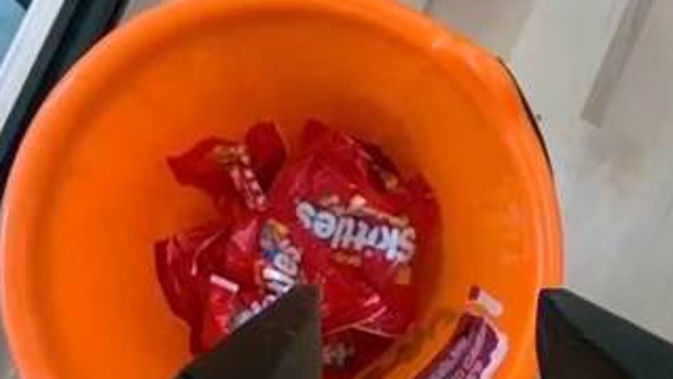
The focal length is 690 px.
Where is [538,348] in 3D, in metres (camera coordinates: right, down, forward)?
(0.032, 0.025, 0.105)

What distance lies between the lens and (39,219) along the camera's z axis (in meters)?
0.209

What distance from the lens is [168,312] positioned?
28.7cm

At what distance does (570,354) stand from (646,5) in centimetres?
30.8

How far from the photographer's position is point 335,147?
0.905ft

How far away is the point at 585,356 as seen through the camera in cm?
8.5

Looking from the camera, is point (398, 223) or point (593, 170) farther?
point (593, 170)

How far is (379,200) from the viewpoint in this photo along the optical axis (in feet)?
0.880

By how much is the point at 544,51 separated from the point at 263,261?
0.185 m

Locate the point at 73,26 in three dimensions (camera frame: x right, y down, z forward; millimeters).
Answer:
(-123, -76, 328)

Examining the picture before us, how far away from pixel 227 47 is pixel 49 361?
111 millimetres

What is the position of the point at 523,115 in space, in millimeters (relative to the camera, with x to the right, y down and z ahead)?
(57, -23, 207)

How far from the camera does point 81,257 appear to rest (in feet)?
0.753

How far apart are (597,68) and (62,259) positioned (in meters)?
0.265

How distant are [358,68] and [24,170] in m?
0.110

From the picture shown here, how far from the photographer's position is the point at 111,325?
0.780ft

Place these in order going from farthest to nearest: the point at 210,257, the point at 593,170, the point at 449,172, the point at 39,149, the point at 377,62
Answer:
the point at 593,170
the point at 210,257
the point at 449,172
the point at 377,62
the point at 39,149

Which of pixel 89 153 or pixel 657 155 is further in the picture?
pixel 657 155

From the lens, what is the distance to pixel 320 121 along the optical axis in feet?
0.926

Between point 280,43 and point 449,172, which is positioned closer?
point 280,43

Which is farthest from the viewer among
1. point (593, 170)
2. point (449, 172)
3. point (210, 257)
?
point (593, 170)

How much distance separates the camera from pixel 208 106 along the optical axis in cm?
25.7

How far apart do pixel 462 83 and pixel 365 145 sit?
0.264 feet
